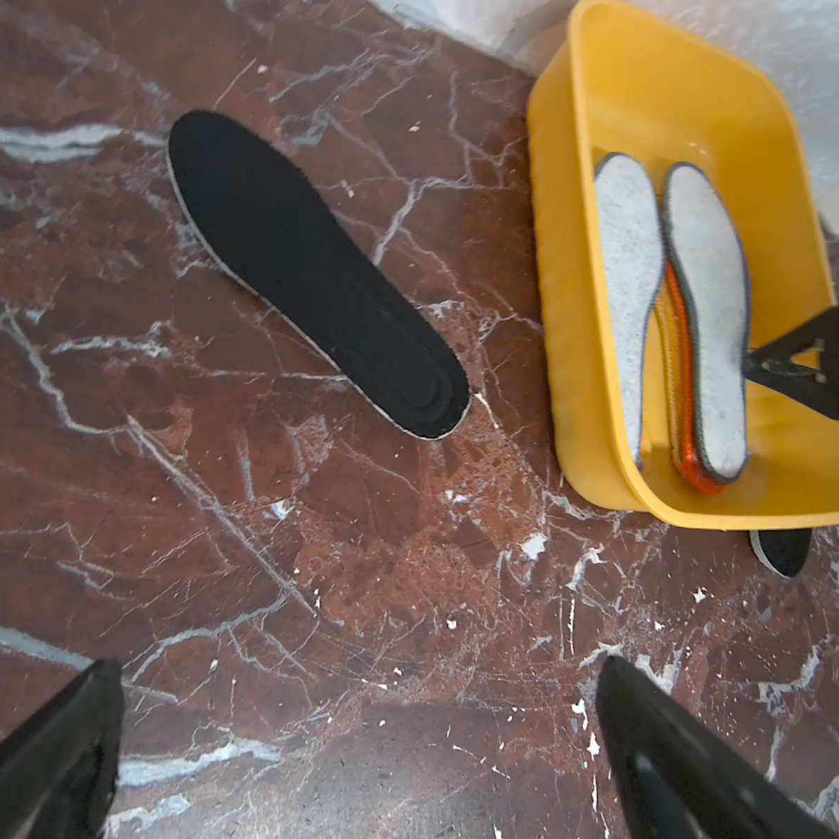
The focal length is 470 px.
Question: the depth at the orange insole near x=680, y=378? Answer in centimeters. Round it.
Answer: 37

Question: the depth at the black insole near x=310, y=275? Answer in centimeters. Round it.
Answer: 29

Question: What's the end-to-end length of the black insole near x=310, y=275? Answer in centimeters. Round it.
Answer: 24

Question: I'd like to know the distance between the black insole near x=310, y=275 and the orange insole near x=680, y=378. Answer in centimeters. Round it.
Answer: 30

